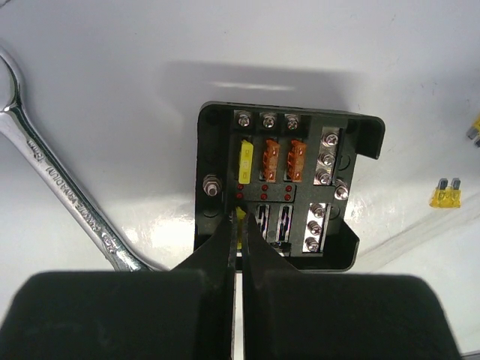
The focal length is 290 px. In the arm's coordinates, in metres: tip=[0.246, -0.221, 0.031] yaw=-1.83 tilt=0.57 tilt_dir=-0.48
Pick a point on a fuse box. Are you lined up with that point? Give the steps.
Fuse box: at (289, 191)
Spot straight below the gripper: (226, 211)
Gap right in the image ≈ 0.032 m
Gap up in the image ≈ 0.012 m
Image right, in the arm's axes = (cos(yaw), sin(yaw)) = (cos(-1.83), sin(-1.83)) = (-0.256, -0.967)
Image up, in the arm's axes = (-sin(yaw), cos(yaw)) = (0.967, -0.256)
Move = gap right × image right + gap up × image up = 0.032 × (-0.256, -0.967) + 0.012 × (0.967, -0.256) = (0.003, -0.034) m
New position = tip + move = (0.246, -0.221) + (0.003, -0.034) = (0.249, -0.255) m
Length of the move = √(0.003² + (-0.034)²) = 0.034 m
Lined up (within 0.02 m)? 0.034 ≥ 0.02, so no
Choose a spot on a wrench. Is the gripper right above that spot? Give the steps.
Wrench: at (56, 184)
Spot straight below the gripper: (226, 211)
Gap right in the image ≈ -0.090 m
Gap up in the image ≈ 0.013 m
Image right, in the arm's axes = (cos(yaw), sin(yaw)) = (cos(-1.83), sin(-1.83)) = (-0.256, -0.967)
Image up, in the arm's axes = (-sin(yaw), cos(yaw)) = (0.967, -0.256)
Move = gap right × image right + gap up × image up = -0.090 × (-0.256, -0.967) + 0.013 × (0.967, -0.256) = (0.036, 0.084) m
New position = tip + move = (0.246, -0.221) + (0.036, 0.084) = (0.282, -0.137) m
Length of the move = √(0.036² + 0.084²) = 0.091 m
Lined up (within 0.02 m)? 0.091 ≥ 0.02, so no
